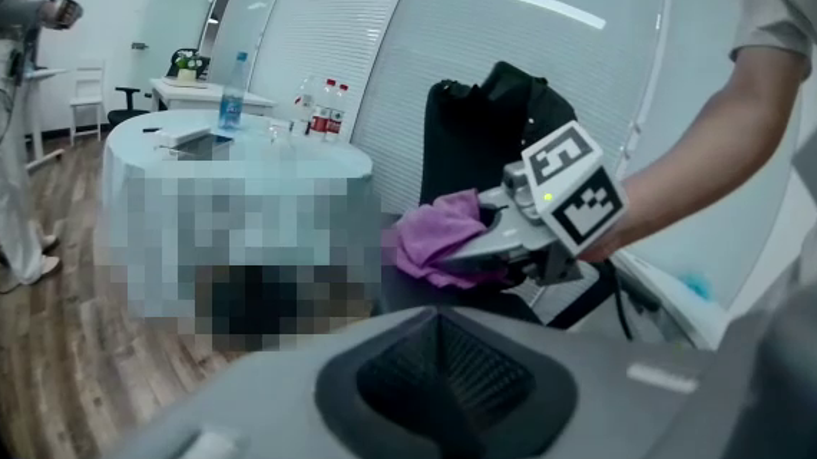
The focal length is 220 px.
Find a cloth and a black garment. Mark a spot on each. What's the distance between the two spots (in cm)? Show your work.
Cloth: at (435, 231), depth ≈ 21.1 cm
Black garment: at (479, 129), depth ≈ 56.2 cm
Difference across the image ≈ 26.0 cm
Depth difference = 56.2 − 21.1 = 35.1 cm
Total distance = √(difference across the image² + depth difference²) = √(26.0² + 35.1²) = 43.7 cm
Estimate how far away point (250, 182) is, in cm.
31.7
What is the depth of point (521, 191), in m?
0.195
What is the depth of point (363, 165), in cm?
66.5
